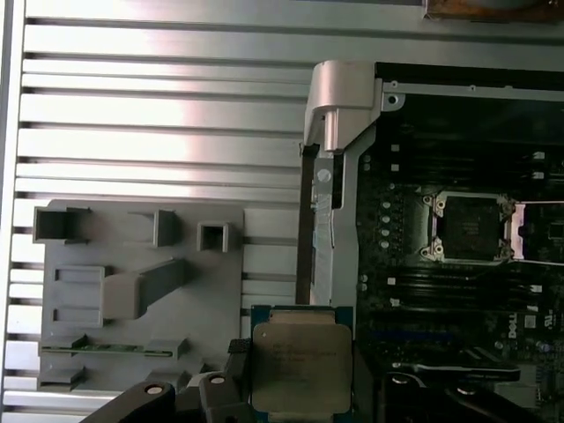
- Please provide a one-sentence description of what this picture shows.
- A gripper holds a computer processor above a slatted metal work surface, with a grey fixture on the left and an open chassis containing a dark motherboard on the right.
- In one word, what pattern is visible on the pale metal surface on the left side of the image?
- Striped
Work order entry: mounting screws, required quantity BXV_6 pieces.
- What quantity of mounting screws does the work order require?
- The work order requires BXV_6 pieces.
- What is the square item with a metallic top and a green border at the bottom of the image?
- A computer processor (CPU)
- Of the spot at <387, 335> and the spot at <342, 336>, which is a longer way from the camera?
- the spot at <387, 335>
- Please estimate how far the cpu at pixel <301, 365> lies from the spot at <388, 272>.
- 9.4 in
